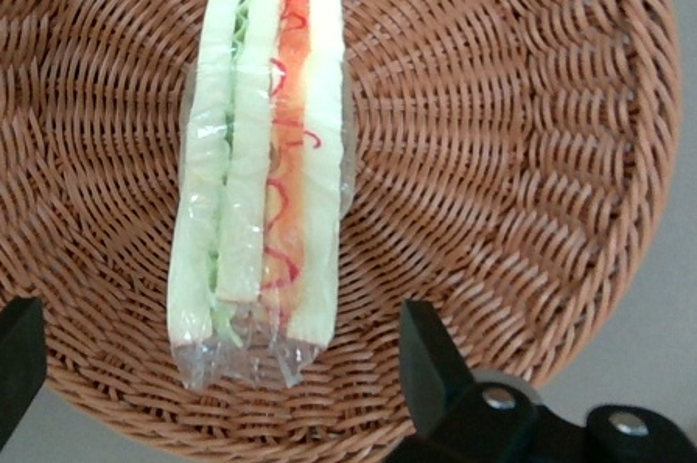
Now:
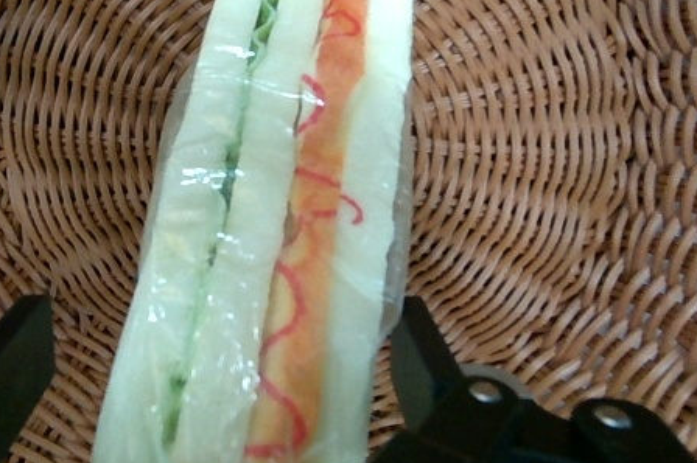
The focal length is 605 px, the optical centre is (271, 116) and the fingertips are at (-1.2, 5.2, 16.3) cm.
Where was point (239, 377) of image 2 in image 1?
[251, 243]
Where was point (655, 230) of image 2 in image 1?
[556, 142]
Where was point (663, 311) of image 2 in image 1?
[569, 202]
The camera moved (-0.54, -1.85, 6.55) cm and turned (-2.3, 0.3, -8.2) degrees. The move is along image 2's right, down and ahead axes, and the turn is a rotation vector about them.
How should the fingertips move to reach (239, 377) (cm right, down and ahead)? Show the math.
Match in image 1: (251, 243)
Lens distortion: small
With the camera's turn undone = (251, 243) rotated by (2.3, -0.3, 8.2) degrees = (232, 214)
Shift in y = 214 - 377 = -163 px
Pixels from centre = 214 - 116 = 98 px
Depth = (focal length * move down - pixels from centre * move ahead) / shift = (605 * (-1.85) - 98 * 6.55) / (-163) = (-1119.25 - 641.9) / (-163) = -1761.15 / (-163) = 10.8 cm
Right of the camera = (x - centre x) * depth / focal length = (239 - 271) * 10.8 / 605 = -0.6 cm
Down from the camera = (y - centre y) * depth / focal length = (377 - 116) * 10.8 / 605 = 4.7 cm
From the fingertips = (right, down, depth) - fingertips = (-0.6, 4.7, 10.8) - (-1.2, 5.2, 16.3) = (0.6, -0.5, -5.5) cm
Between the fingers? no
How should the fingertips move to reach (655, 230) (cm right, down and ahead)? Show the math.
Match in image 1: (556, 142)
Lens distortion: small
With the camera's turn undone = (556, 142) rotated by (2.3, -0.3, 8.2) degrees = (547, 158)
Shift in x = 547 - 655 = -108 px
Pixels from centre = 547 - 271 = 276 px
Depth = (focal length * move right - pixels from centre * move ahead) / shift = (605 * (-0.54) - 276 * 6.55) / (-108) = (-326.7 - 1807.8) / (-108) = -2134.5 / (-108) = 19.8 cm
Right of the camera = (x - centre x) * depth / focal length = (655 - 271) * 19.8 / 605 = 12.6 cm
Down from the camera = (y - centre y) * depth / focal length = (230 - 116) * 19.8 / 605 = 3.7 cm
From the fingertips = (right, down, depth) - fingertips = (12.6, 3.7, 19.8) - (-1.2, 5.2, 16.3) = (13.8, -1.5, 3.5) cm
Between the fingers? no
